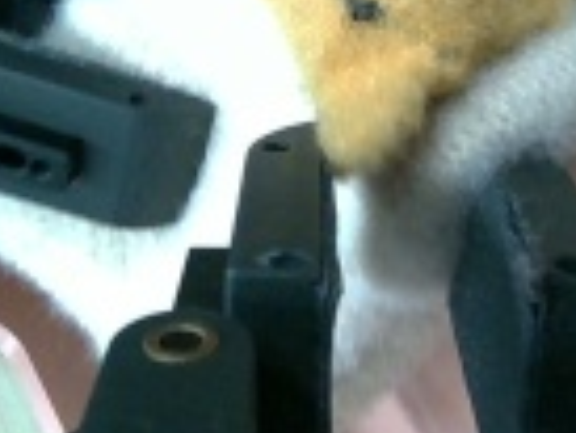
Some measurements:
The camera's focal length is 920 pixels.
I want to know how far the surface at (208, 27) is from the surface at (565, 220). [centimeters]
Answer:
7.4
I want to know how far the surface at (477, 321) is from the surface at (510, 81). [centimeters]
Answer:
2.5
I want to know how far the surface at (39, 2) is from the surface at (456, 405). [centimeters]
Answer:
11.5
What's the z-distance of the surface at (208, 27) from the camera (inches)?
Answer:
5.4
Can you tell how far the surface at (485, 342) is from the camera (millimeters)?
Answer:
88
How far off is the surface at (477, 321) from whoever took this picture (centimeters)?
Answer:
9.2
